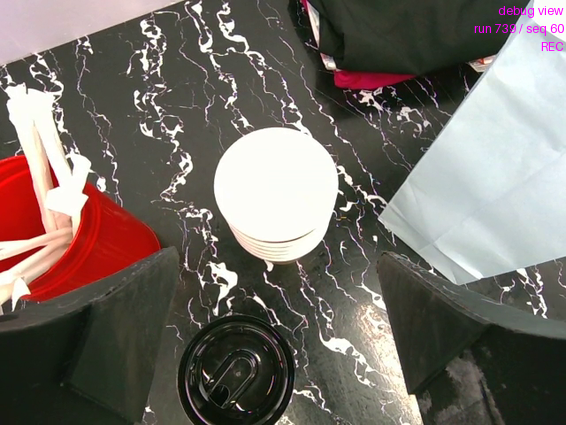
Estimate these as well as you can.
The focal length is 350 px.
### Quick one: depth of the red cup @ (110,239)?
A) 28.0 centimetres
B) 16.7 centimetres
A

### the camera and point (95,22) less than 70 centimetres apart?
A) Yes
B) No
A

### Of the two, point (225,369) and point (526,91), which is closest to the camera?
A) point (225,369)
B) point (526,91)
B

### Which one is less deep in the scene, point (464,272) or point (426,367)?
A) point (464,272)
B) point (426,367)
B

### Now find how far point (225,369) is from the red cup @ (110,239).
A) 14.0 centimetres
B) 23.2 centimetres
A

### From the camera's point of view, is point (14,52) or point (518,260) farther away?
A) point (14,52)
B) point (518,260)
A

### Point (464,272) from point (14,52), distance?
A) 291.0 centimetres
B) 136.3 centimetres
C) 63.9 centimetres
C

